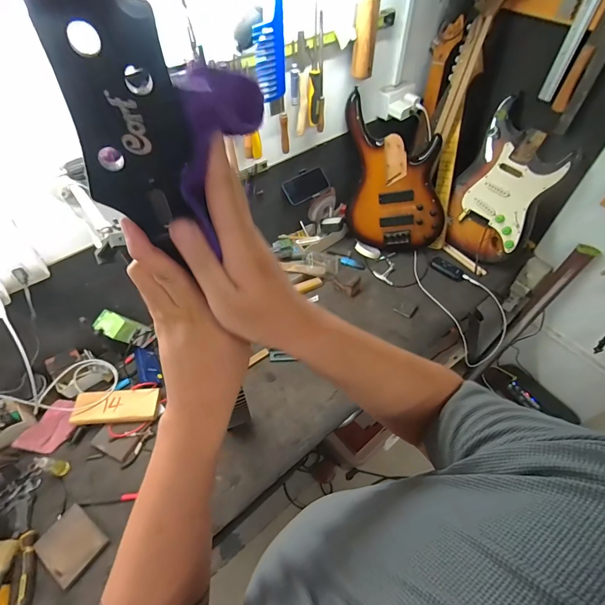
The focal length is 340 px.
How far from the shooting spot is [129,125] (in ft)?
0.709

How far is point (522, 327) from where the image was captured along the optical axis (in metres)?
1.305

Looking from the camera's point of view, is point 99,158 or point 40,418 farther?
point 40,418

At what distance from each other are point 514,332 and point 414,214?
0.662 meters

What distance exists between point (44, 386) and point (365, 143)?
43.50 inches

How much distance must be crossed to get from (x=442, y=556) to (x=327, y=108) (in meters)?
1.077

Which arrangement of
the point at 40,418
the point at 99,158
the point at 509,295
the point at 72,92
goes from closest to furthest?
the point at 72,92 → the point at 99,158 → the point at 40,418 → the point at 509,295

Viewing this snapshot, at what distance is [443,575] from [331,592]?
97 mm

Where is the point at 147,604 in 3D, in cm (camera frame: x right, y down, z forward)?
(-12.8, 25.2, 28.3)

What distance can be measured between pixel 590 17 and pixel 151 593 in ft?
4.167

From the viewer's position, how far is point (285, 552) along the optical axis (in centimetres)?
39.0

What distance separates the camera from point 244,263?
10.18 inches

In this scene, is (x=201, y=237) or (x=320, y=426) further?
(x=320, y=426)

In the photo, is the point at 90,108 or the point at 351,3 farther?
the point at 351,3

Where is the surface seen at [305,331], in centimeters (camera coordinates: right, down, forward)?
(0.3, 2.7, 31.1)

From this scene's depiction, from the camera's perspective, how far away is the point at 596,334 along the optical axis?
3.853ft

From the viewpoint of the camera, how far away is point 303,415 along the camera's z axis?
0.885 m

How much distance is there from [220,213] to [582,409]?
1.727 m

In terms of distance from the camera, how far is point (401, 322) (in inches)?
41.74

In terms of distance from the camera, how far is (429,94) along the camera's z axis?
1.128 meters

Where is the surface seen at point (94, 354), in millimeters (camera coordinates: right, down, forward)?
(-588, 146, 978)

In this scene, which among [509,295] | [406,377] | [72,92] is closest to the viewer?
[72,92]

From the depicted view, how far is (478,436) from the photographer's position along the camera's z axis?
30.5cm
